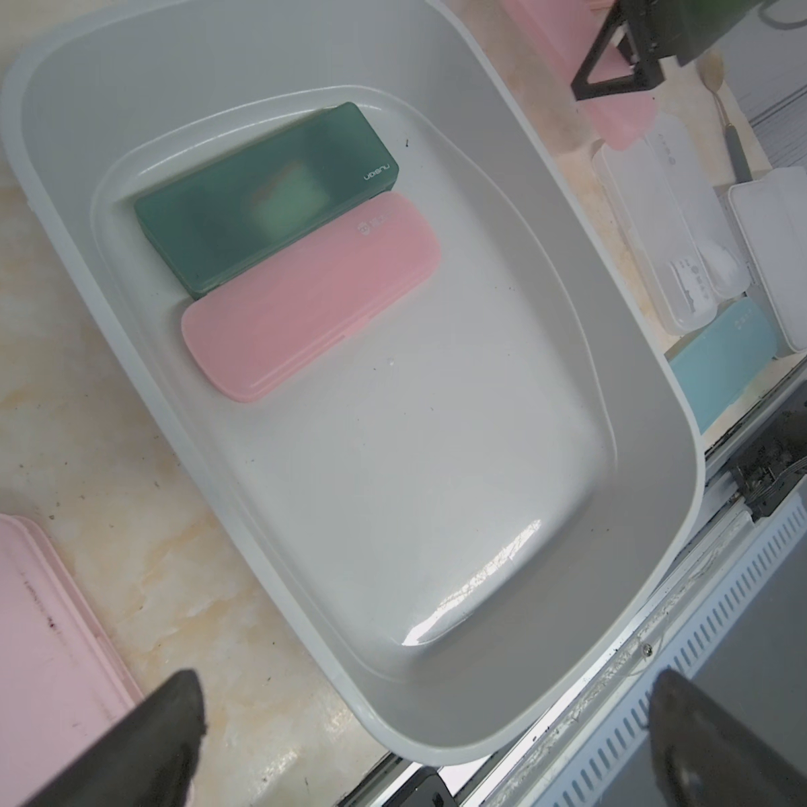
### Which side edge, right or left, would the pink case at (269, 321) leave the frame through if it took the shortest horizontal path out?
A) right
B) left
B)

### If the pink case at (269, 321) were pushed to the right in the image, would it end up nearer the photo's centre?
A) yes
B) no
A)

